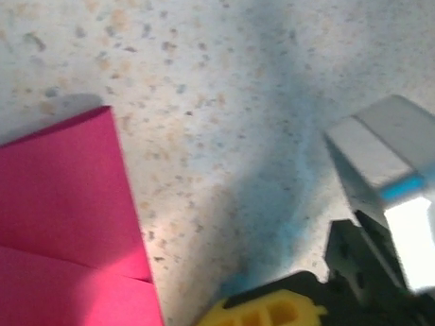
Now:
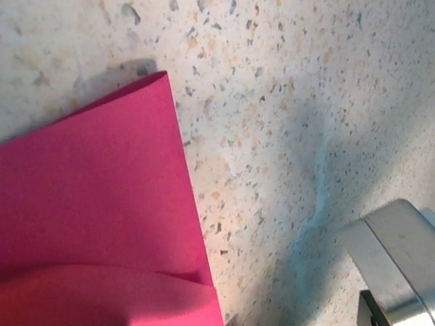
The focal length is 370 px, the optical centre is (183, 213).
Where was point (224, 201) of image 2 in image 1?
[154, 210]
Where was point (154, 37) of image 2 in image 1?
[61, 62]
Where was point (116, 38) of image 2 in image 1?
[20, 64]
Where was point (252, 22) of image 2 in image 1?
[169, 43]
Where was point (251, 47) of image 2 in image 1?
[170, 67]
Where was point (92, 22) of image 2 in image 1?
out of view
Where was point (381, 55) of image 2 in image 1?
[323, 68]
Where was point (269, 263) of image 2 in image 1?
[214, 268]
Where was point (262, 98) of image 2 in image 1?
[188, 113]
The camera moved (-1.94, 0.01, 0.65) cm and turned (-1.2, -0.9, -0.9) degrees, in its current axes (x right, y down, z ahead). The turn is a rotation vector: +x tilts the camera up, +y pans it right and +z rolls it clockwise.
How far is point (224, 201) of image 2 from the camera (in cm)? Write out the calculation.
In image 1: (154, 210)
Lens distortion: small
With the camera's turn undone = (154, 210) rotated by (1.2, 0.9, 0.9) degrees = (160, 202)
Parallax in x = 160 - 224 = -64 px
Pixels from centre = 160 - 183 = -23 px
Depth = (focal length * move right - pixels from centre * move ahead) / parallax = (370 * (-1.94) - (-23) * 0.65) / (-64) = (-717.8 - (-14.95)) / (-64) = -702.85 / (-64) = 11.0 cm
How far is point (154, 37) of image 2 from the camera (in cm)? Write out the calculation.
In image 1: (61, 62)
Lens distortion: small
With the camera's turn undone = (61, 62) rotated by (1.2, 0.9, 0.9) degrees = (69, 52)
Parallax in x = 69 - 154 = -85 px
Pixels from centre = 69 - 183 = -114 px
Depth = (focal length * move right - pixels from centre * move ahead) / parallax = (370 * (-1.94) - (-114) * 0.65) / (-85) = (-717.8 - (-74.1)) / (-85) = -643.7 / (-85) = 7.6 cm
